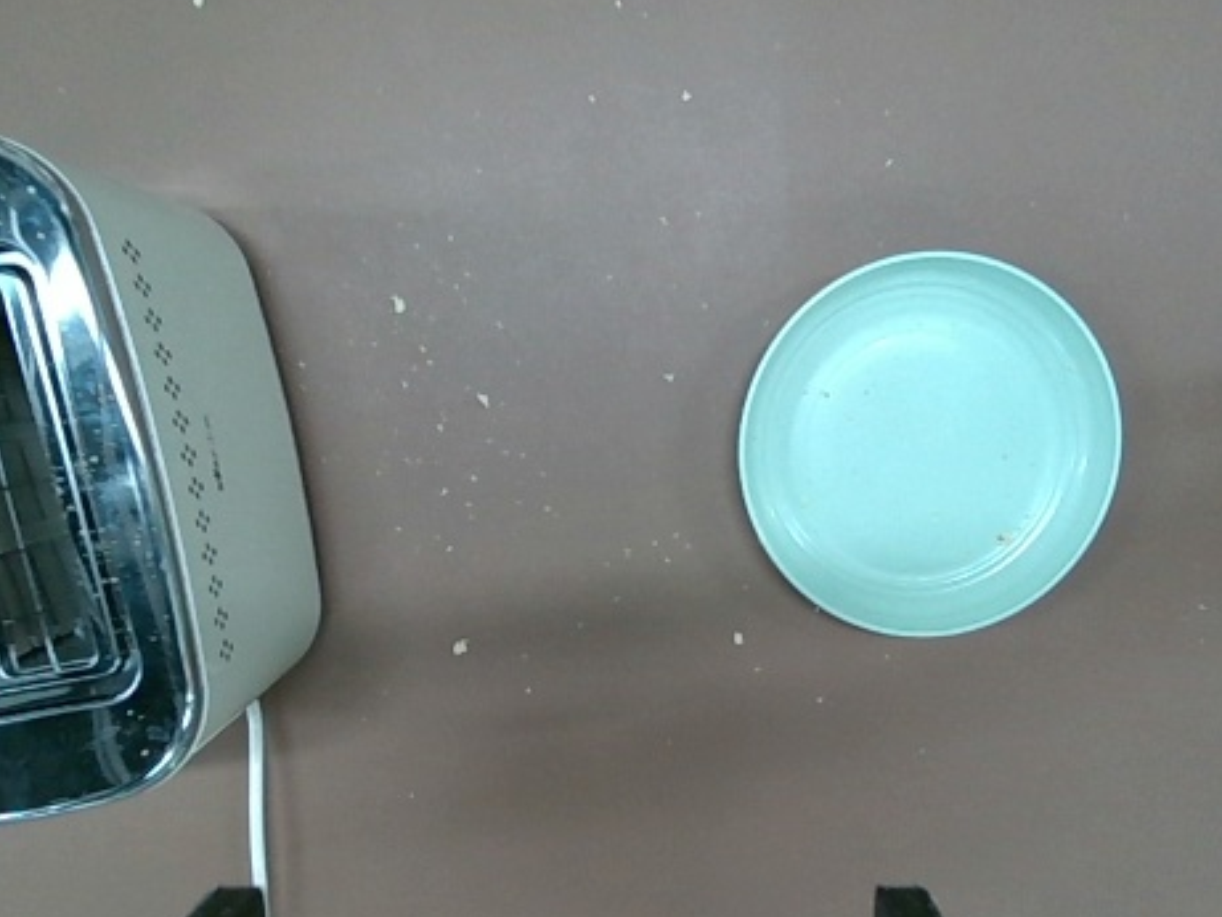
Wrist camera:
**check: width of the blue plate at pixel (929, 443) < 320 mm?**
yes

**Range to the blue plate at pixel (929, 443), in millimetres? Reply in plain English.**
Around 545 mm.

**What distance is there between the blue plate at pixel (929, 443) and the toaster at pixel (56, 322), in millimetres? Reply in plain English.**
Somewhere around 405 mm.

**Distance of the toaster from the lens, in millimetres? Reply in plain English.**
Roughly 355 mm from the viewpoint.

